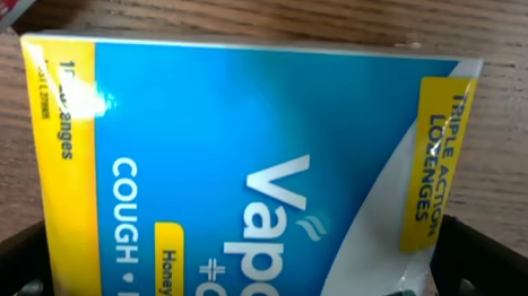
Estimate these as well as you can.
Tell me the horizontal and vertical moves to align the end effector with the blue cough-lozenge box located at (231, 148).
Answer: left: 0.3 centimetres, up: 3.7 centimetres
how far away is the blue cough-lozenge box located at (231, 148) from the camera in this shot
Answer: approximately 6.4 centimetres
